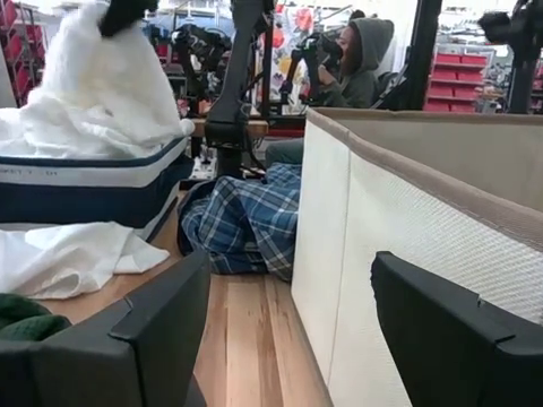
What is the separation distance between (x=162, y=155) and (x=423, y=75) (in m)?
0.550

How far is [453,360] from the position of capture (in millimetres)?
69

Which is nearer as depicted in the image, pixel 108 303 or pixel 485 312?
pixel 485 312

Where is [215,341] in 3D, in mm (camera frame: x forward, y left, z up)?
(328, 51, -125)

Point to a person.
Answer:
[351, 62]

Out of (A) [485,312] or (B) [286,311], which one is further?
(B) [286,311]

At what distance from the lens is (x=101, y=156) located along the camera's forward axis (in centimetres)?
47.3

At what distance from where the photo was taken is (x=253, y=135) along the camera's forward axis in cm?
75.2

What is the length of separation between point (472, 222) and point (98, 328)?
0.412ft

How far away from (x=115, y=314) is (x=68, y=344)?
0.44 inches

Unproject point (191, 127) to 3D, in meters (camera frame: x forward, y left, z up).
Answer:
(0.639, 0.140, 0.134)

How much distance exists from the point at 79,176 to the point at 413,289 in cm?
46.0

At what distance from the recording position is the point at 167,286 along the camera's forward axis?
0.079m

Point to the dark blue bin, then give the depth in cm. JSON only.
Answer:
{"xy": [67, 185], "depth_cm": 45.8}

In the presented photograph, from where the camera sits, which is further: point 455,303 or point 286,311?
point 286,311

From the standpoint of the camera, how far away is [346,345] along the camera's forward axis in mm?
246

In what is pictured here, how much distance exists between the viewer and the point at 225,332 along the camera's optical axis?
0.341 m

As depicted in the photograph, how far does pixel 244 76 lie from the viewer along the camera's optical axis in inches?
27.29

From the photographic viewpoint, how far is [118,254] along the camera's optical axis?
44.8cm
